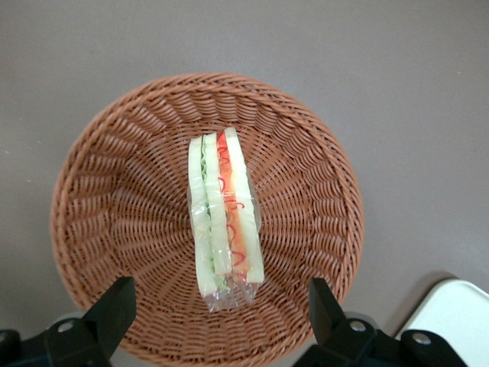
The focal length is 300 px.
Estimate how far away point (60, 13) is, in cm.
29.8
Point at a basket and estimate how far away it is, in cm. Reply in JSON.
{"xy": [121, 219], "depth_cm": 31.7}
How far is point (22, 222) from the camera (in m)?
0.32
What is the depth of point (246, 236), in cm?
21.4
